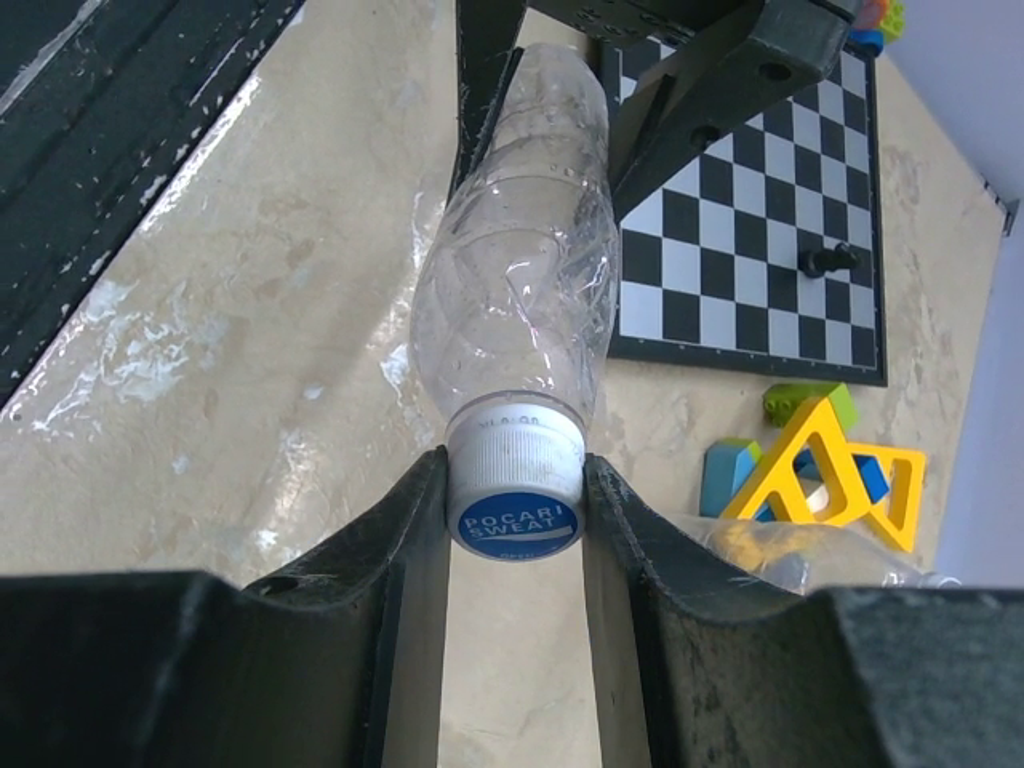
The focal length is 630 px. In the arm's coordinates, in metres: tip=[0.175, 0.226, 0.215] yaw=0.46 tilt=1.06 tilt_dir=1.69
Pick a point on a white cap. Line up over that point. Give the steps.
White cap: pixel (514, 452)
Going straight down, the gripper lands at: (317, 458)
Error right in the picture ≈ -0.013 m (measured parallel to the ground, though from here the point appears right of the landing spot)
Error up in the picture ≈ 0.004 m
Picture right, in the arm's axes = (cos(yaw), sin(yaw)) = (cos(0.46), sin(0.46)) = (0.896, 0.444)
Picture up, in the arm's axes = (-sin(yaw), cos(yaw)) = (-0.444, 0.896)
Move = error right × picture right + error up × picture up = -0.013 × (0.896, 0.444) + 0.004 × (-0.444, 0.896) = (-0.013, -0.002) m
Goal = tip + move = (0.175, 0.226) + (-0.013, -0.002) = (0.162, 0.224) m
Length of the move = √((-0.013)² + (-0.002)²) = 0.013 m
Lined up before the move (within 0.02 m)? 0.013 < 0.02, so yes
